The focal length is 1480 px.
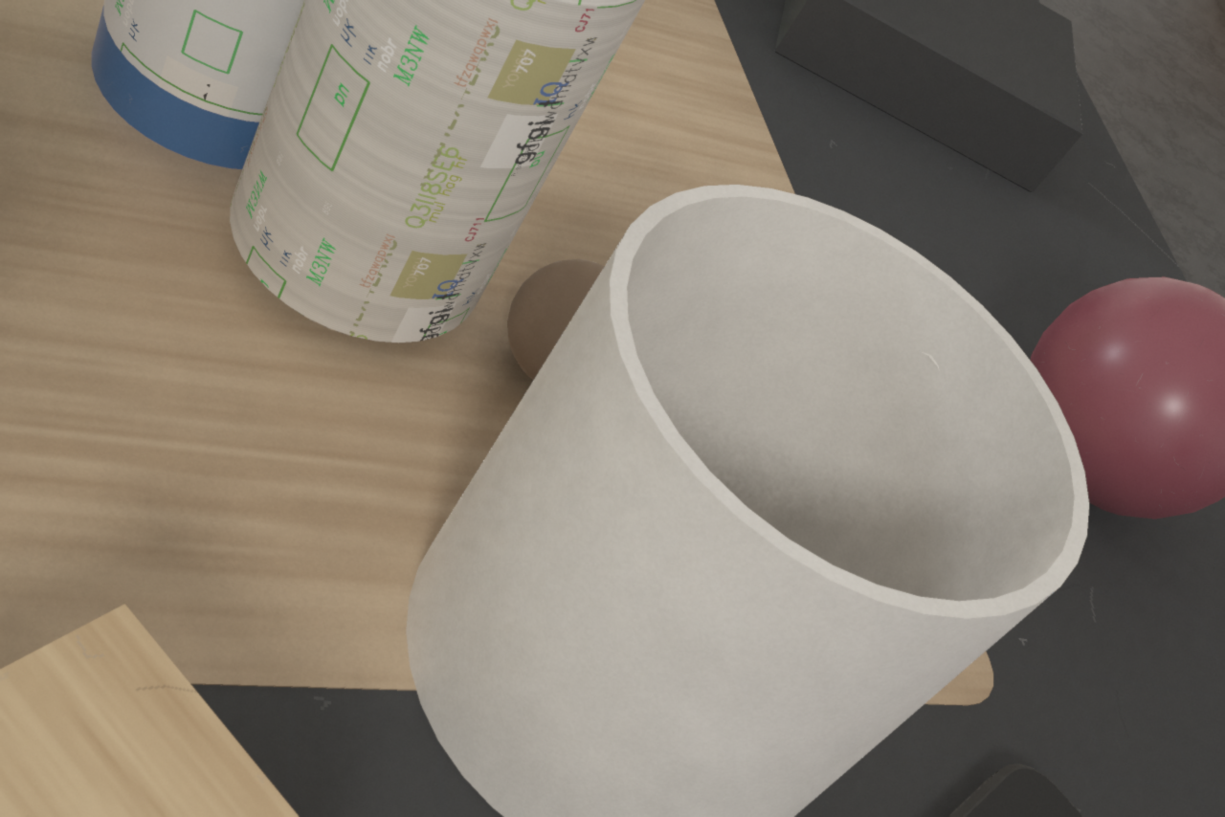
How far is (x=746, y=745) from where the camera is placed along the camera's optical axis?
0.788ft

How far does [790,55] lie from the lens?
0.504 metres

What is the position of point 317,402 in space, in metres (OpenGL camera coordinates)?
(-0.063, 0.001, -0.314)

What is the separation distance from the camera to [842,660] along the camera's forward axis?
223 mm

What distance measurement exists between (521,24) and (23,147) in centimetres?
12.6

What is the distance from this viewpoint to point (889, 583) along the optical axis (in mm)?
296

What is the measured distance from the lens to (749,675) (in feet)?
0.745

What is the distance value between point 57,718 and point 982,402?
6.71 inches

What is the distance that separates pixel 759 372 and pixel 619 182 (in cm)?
13.0

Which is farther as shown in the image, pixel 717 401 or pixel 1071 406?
pixel 1071 406

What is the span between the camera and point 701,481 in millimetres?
211

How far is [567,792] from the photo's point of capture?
25.8 cm

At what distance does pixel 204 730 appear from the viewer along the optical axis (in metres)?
0.194

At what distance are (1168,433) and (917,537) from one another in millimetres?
115

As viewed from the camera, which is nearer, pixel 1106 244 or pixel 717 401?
pixel 717 401

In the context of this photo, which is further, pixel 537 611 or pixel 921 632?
pixel 537 611

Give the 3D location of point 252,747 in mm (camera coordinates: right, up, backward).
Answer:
(-63, -59, -257)
